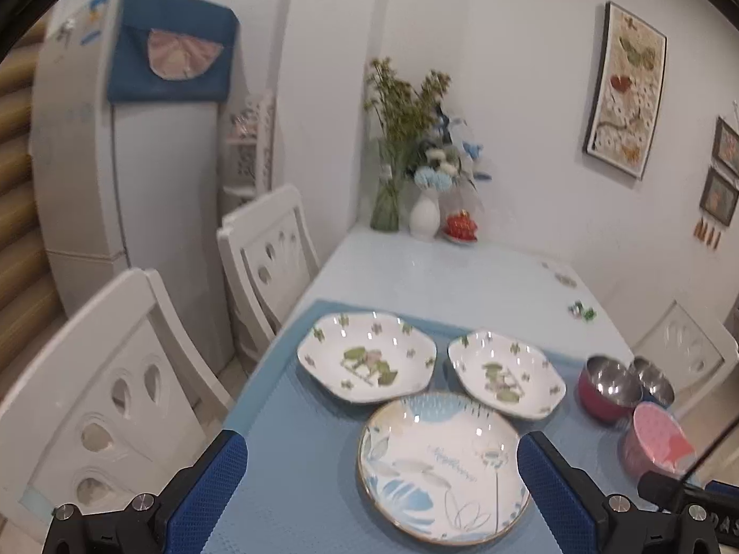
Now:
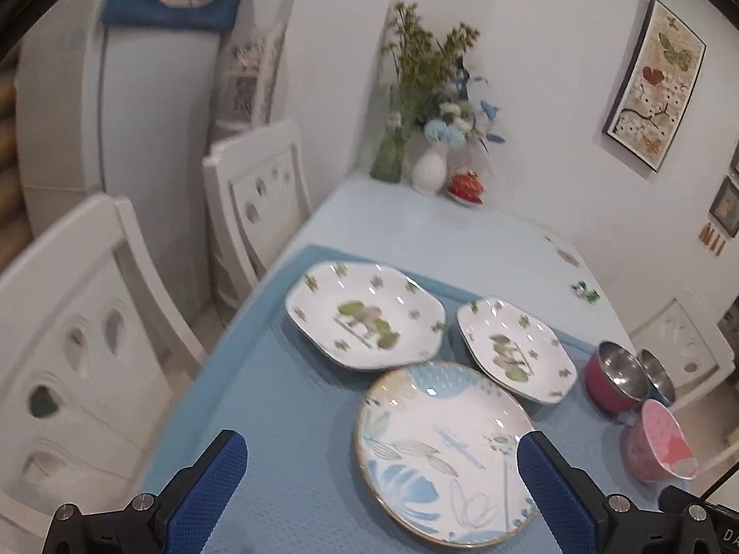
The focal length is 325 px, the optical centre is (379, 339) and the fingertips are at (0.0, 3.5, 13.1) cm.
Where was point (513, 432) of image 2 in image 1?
[503, 447]
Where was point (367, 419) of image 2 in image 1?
[368, 443]
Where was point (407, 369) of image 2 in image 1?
[403, 400]
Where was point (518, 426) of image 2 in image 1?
[508, 442]
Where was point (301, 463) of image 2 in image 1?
[314, 482]
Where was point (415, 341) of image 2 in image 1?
[412, 376]
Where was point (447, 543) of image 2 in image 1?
[439, 541]
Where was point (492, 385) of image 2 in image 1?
[482, 408]
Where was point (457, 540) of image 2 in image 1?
[449, 539]
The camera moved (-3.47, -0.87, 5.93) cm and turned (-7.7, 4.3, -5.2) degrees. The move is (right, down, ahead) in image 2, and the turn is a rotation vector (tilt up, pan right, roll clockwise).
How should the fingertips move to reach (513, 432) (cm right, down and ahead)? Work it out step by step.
In image 1: (503, 447)
Lens distortion: noticeable, but triangulation still works here
Without the rotation = (503, 447) rotated by (7.7, -4.3, 5.2) degrees = (464, 407)
Disparity in x = 464 - 513 = -49 px
Pixels from centre = 464 - 379 = 85 px
Depth = (focal length * move right - pixels from centre * move ahead) / disparity = (325 * (-3.47) - 85 * 5.93) / (-49) = (-1127.75 - 504.05) / (-49) = -1631.8 / (-49) = 33.3 cm
Right of the camera: about 15.1 cm
Down from the camera: about 10.6 cm
Offset = (right, down, depth) - fingertips = (15.1, 10.6, 33.3) - (0.0, 3.5, 13.1) = (15.1, 7.1, 20.2) cm
Between the fingers? no
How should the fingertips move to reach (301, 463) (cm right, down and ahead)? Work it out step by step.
In image 1: (314, 482)
Lens distortion: too large to triangulate
Depth by eye: about 26.0 cm
Right of the camera: about -6.7 cm
Down from the camera: about 10.7 cm
Offset = (right, down, depth) - fingertips = (-6.7, 10.7, 26.0) - (0.0, 3.5, 13.1) = (-6.7, 7.2, 12.9) cm
Between the fingers? no
